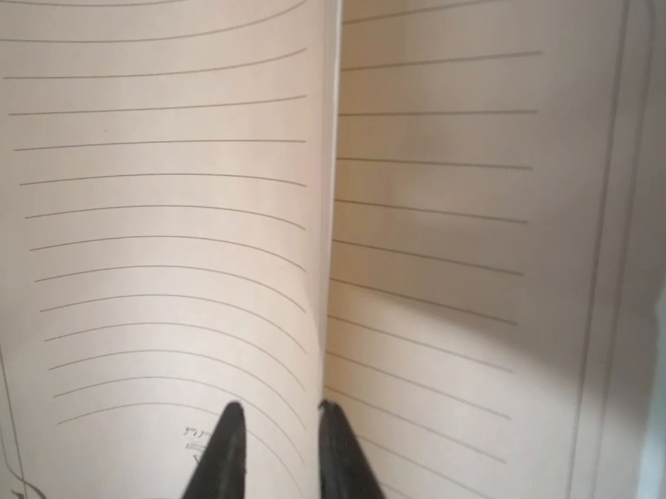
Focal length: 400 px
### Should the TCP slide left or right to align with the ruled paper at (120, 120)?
left

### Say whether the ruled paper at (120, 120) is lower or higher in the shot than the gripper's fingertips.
higher

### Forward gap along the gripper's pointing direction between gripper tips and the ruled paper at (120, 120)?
about 7.3 cm

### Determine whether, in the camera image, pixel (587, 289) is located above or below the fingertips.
above

